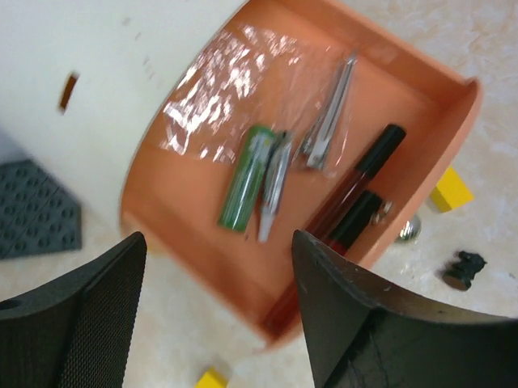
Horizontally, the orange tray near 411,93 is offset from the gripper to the right.
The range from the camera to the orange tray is 226 mm.
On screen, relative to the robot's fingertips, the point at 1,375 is lower.
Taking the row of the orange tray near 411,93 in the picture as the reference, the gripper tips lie below it.
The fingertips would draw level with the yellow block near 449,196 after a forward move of 142 mm.
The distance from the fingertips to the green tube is 76 mm.
